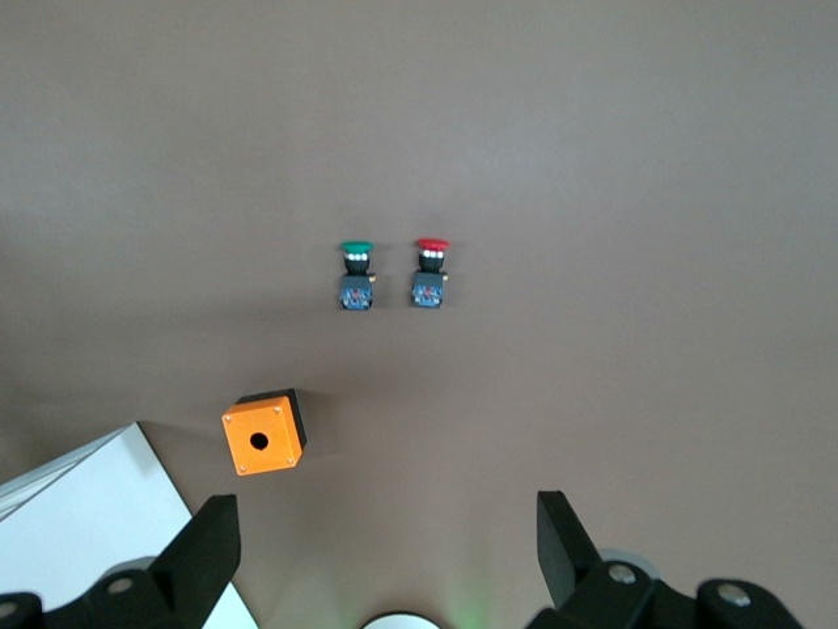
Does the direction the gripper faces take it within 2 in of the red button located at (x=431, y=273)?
no
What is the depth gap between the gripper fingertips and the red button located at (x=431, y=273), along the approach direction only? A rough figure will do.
Roughly 17 in.
